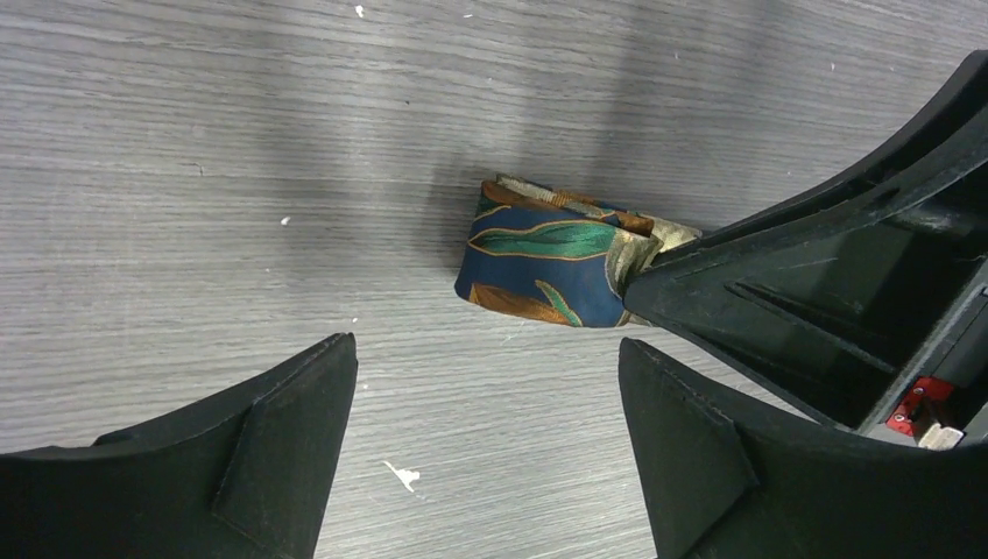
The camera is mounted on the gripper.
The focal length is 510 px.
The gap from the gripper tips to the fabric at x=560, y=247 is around 42 millimetres.
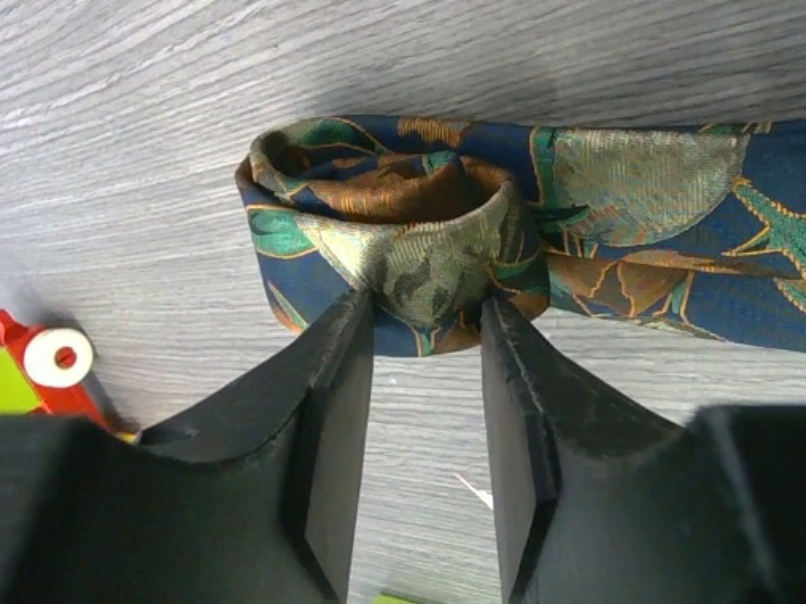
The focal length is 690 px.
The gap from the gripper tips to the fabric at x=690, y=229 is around 58 millimetres.
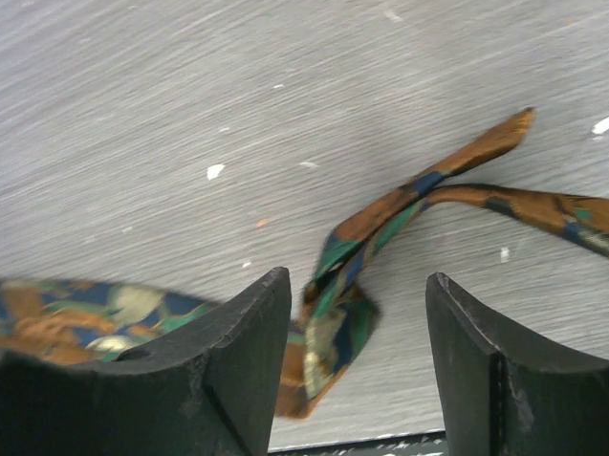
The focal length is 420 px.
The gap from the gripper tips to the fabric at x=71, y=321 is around 272 millimetres.
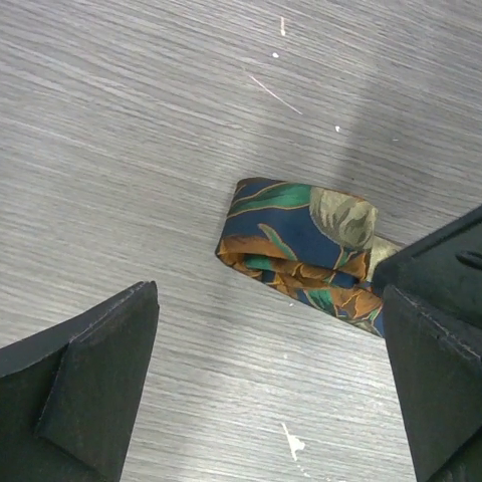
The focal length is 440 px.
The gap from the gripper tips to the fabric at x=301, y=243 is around 58 millimetres.
